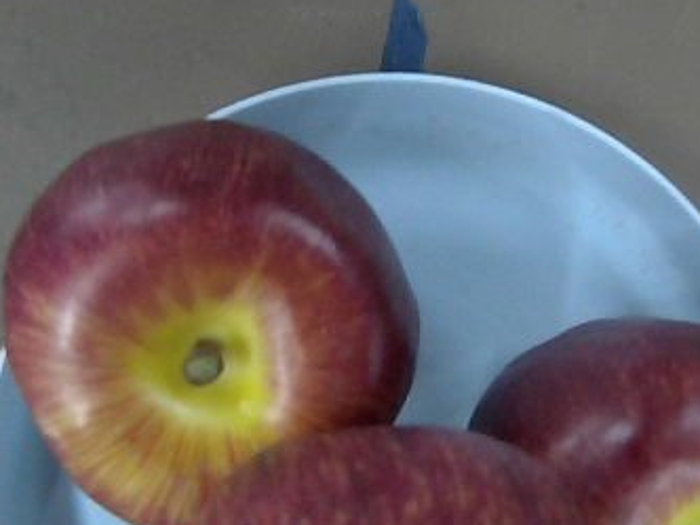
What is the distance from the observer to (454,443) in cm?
13.4

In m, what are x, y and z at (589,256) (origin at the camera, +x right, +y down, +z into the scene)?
(0.057, -0.001, 0.229)

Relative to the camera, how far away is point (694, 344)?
180 millimetres

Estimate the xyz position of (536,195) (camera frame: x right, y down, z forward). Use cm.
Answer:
(4.4, -1.6, 22.5)

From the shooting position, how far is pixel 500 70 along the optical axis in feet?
0.746

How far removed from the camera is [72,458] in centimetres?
17.0

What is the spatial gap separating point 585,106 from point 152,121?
0.335 ft

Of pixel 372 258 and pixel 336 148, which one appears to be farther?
pixel 336 148

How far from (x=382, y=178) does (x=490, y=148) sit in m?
0.026

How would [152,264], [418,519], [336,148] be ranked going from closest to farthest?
[418,519] → [152,264] → [336,148]

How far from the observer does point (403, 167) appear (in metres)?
0.223

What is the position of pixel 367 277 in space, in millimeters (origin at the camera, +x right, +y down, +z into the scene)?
(3, 3, 170)

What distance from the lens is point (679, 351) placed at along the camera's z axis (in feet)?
0.582

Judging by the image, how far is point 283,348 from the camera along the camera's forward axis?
0.546ft

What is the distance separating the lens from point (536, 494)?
12.8 cm

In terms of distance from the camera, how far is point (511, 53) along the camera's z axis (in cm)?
22.7

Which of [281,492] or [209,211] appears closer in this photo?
[281,492]

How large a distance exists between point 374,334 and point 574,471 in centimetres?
4.3

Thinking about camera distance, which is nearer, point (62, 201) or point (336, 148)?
point (62, 201)

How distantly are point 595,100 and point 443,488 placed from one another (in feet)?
0.434

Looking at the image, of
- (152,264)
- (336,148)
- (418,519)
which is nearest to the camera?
(418,519)

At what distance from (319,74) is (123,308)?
0.287 ft

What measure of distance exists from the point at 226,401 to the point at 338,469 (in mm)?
45
